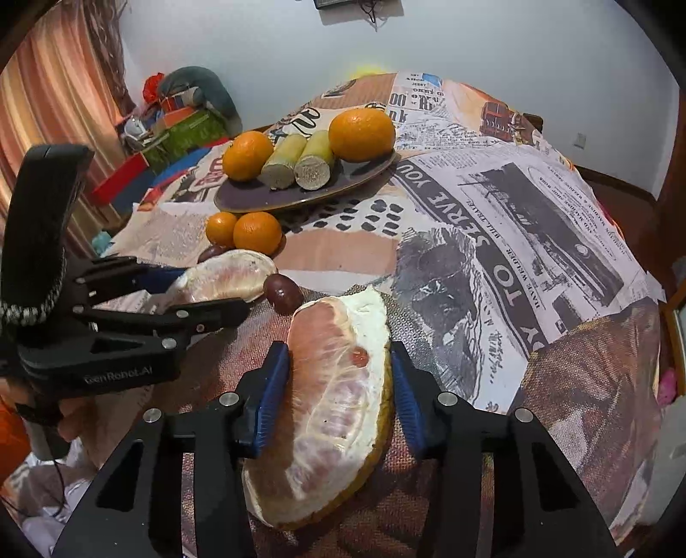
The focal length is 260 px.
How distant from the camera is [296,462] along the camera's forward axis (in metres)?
0.080

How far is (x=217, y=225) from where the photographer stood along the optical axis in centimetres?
19.9

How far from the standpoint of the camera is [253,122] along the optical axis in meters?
1.459

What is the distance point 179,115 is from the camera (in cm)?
114.3

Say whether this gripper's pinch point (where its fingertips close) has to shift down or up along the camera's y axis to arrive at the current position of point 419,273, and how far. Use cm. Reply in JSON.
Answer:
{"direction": "up", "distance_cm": 4.3}

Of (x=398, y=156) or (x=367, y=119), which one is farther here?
(x=398, y=156)

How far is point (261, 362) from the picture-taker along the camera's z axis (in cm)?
13.3

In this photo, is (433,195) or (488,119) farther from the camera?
(488,119)

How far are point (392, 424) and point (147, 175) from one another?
1288mm

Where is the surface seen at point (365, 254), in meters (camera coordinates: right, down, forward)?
(0.019, -0.019, 0.169)

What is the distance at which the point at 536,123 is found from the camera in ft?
1.730

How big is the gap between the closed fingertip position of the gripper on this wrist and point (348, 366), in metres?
0.029

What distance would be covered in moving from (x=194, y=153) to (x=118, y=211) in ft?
1.374

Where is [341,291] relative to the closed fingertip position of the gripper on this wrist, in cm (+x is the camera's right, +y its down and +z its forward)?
(0.3, -3.3, 2.5)

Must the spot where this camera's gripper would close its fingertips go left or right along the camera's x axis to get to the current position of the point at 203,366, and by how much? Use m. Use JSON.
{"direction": "left", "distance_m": 0.079}

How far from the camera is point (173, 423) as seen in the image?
0.206ft

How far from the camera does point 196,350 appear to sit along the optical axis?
0.480ft

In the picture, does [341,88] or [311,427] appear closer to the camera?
[311,427]

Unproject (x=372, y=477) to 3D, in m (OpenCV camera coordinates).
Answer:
(0.015, 0.077, 0.085)

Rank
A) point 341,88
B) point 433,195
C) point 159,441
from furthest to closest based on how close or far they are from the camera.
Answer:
point 341,88 → point 433,195 → point 159,441

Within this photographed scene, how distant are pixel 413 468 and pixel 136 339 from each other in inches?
5.04

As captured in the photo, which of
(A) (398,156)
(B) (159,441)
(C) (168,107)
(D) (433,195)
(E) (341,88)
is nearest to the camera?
(B) (159,441)

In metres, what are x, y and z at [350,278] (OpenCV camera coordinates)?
(0.009, -0.004, 0.159)

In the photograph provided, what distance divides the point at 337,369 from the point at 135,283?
0.505 feet

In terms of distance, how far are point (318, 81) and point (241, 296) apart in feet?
4.937

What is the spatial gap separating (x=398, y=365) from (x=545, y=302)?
0.399 ft

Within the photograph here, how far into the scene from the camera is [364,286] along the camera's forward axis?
0.501 feet
